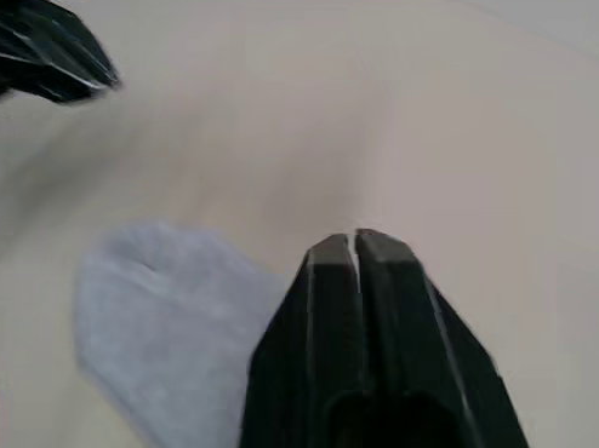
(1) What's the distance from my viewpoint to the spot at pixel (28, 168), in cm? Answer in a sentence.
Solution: The spot at pixel (28, 168) has a depth from the camera of 32.6 cm.
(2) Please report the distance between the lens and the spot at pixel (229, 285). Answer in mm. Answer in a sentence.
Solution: The camera sees the spot at pixel (229, 285) at a depth of 215 mm.
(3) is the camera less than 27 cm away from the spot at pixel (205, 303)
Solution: Yes
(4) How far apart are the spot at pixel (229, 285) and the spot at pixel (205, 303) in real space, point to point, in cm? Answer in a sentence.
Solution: The spot at pixel (205, 303) lies at a distance from the spot at pixel (229, 285) of about 1.3 cm.
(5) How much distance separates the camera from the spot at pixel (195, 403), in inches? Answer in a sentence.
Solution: The spot at pixel (195, 403) lies at roughly 7.1 in from the camera.
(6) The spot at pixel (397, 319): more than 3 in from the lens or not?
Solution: No
